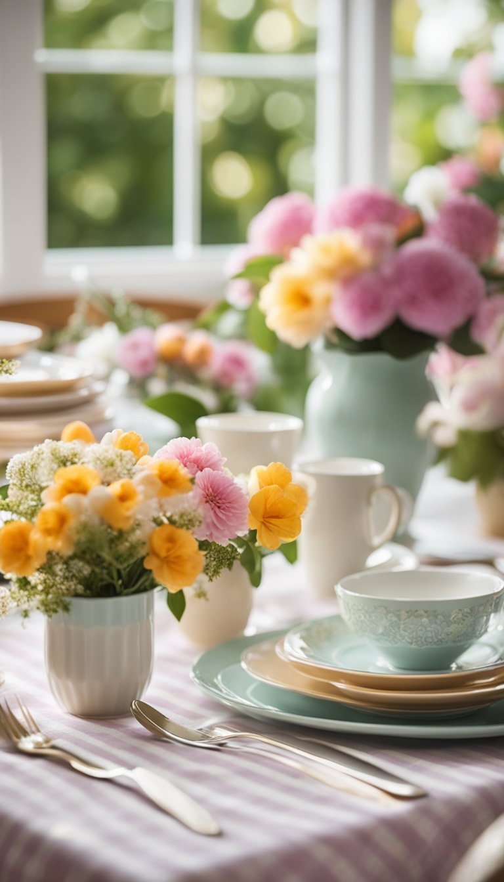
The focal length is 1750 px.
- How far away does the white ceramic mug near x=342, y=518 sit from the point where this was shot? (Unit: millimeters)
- 1357 mm
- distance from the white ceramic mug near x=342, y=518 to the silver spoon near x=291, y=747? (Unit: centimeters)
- 33.6 cm
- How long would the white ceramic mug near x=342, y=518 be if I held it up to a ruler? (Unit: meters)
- 0.111 m
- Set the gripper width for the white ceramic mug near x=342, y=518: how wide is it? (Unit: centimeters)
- 7.0 cm
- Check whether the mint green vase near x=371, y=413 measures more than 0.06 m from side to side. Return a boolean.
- True
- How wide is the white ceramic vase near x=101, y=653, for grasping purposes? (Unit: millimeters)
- 73 mm
